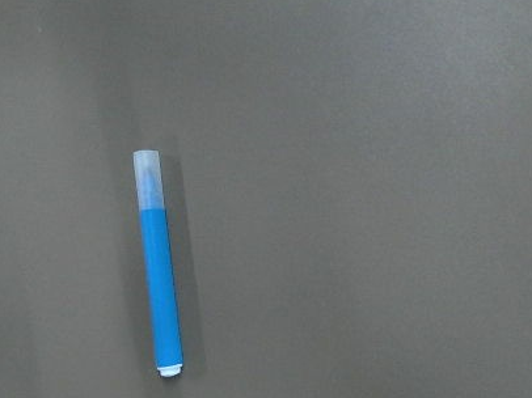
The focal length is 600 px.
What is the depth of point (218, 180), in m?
0.361
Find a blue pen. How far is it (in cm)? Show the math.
Location: (147, 161)
Edge pixels: (146, 151), (170, 376)
Size in pixels = sqrt((170 - 146)^2 + (376 - 151)^2) = 226 px
Actual size ≈ 13.3 cm
Depth = focal length * actual size / size in pixels = 600 * 13.3 / 226 = 35.3 cm
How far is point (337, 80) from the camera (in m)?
0.351
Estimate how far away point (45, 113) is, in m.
0.381
